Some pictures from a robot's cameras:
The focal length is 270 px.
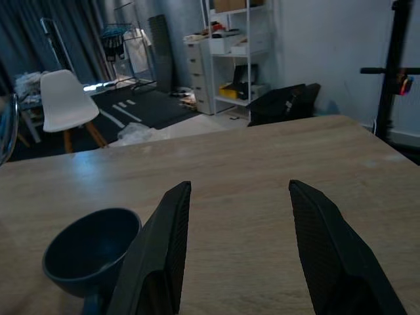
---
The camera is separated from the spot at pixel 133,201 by 0.416 meters.
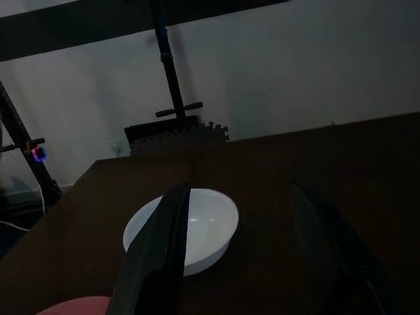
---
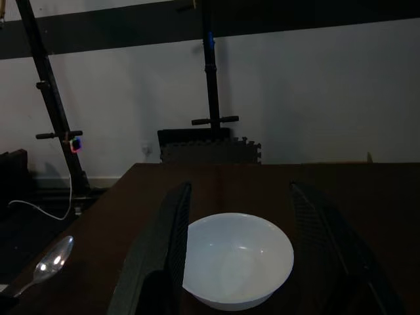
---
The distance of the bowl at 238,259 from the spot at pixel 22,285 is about 0.262 meters.
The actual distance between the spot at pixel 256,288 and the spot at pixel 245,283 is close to 0.015 meters.
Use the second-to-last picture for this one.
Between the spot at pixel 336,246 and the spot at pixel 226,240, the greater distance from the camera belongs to the spot at pixel 226,240.
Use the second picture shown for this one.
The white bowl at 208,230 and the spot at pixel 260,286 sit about 0.104 meters from each other.
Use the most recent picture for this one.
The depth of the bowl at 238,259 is 0.333 meters.
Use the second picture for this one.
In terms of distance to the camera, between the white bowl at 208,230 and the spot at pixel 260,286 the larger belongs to the white bowl at 208,230.
